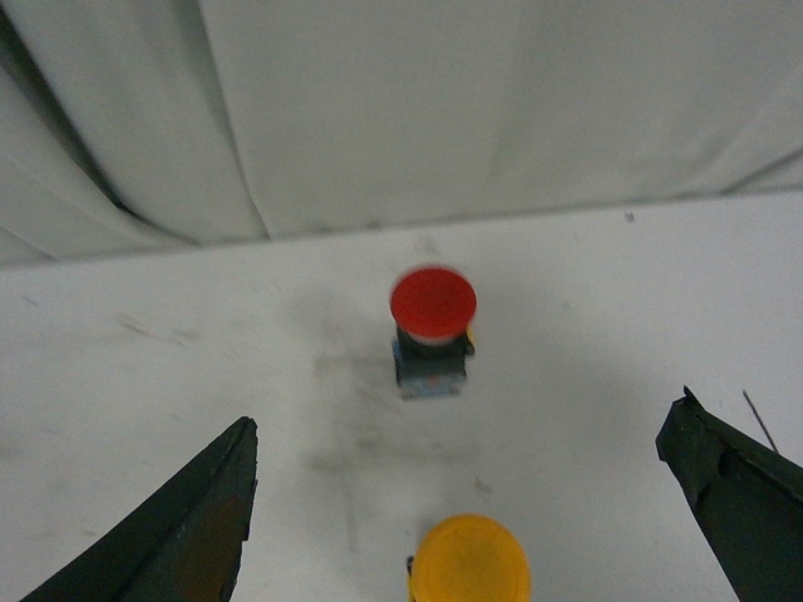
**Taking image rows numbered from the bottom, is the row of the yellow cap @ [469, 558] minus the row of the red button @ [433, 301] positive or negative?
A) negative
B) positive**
A

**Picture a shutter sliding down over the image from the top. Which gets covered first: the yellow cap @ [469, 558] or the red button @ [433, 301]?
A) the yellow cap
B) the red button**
B

